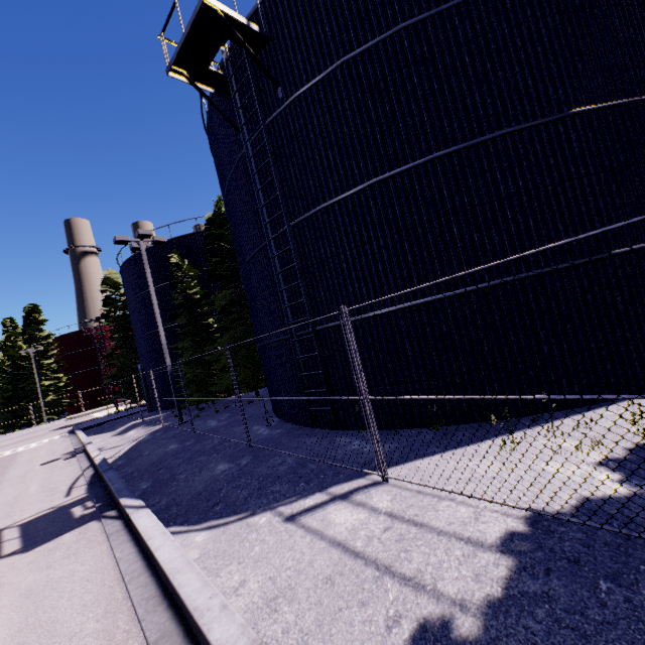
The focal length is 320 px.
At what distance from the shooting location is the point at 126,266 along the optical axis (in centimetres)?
2586

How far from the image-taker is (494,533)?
3811 millimetres

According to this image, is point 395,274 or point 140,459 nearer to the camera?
point 395,274

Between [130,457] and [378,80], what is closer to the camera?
[378,80]

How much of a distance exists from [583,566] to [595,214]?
265 inches

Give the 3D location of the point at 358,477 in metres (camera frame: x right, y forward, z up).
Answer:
(0.67, 6.06, -2.91)

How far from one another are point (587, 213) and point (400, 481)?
6679 mm

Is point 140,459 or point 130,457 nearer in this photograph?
point 140,459

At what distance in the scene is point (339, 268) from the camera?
8484 millimetres

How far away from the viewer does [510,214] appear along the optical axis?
6949 millimetres

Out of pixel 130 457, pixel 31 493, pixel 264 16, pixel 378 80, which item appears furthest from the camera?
pixel 130 457

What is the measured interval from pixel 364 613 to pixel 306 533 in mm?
1682

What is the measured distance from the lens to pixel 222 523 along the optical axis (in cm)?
612

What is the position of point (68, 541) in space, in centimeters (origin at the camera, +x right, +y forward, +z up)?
(-521, 660, -448)

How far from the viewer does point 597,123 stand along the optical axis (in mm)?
6863

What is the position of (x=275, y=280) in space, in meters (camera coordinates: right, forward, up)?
(-1.50, 10.30, 1.34)

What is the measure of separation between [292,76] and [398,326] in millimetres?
7257

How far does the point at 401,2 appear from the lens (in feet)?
24.2

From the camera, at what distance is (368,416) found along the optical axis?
5695 millimetres

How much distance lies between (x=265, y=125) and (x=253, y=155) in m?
0.89

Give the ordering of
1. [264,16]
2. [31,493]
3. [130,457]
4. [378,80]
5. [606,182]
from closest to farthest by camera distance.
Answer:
[606,182]
[378,80]
[264,16]
[31,493]
[130,457]

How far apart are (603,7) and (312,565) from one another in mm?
12215

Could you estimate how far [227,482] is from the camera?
7516 millimetres
